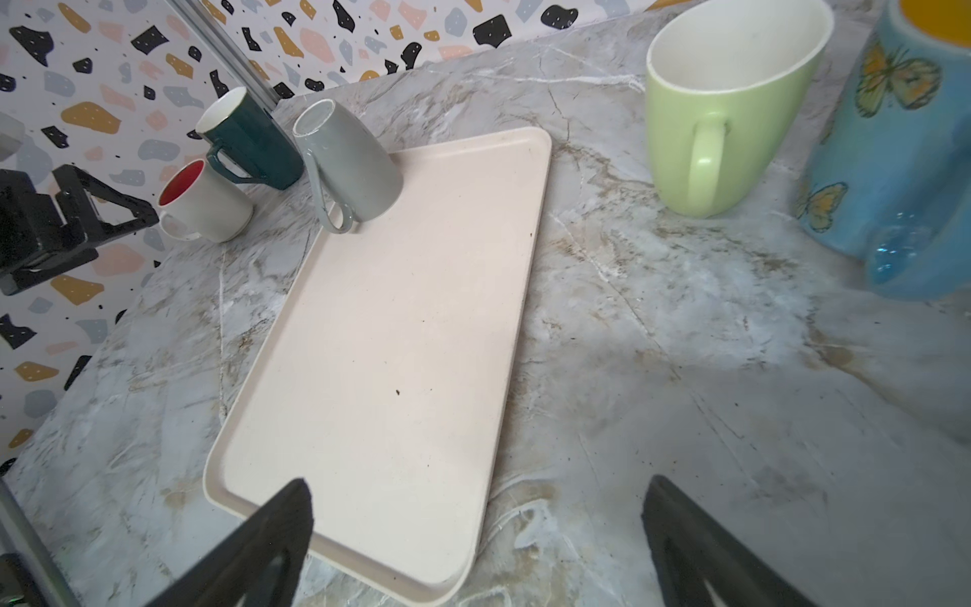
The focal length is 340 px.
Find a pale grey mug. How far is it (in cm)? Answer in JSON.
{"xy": [352, 169], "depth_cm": 35.2}
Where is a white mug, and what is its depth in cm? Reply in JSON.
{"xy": [204, 205], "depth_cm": 46.5}
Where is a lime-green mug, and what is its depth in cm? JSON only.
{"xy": [733, 59], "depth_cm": 21.3}
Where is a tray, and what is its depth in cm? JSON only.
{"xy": [369, 405], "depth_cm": 28.5}
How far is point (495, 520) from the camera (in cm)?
21.3
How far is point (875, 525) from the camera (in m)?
0.156
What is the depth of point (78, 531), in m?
0.350
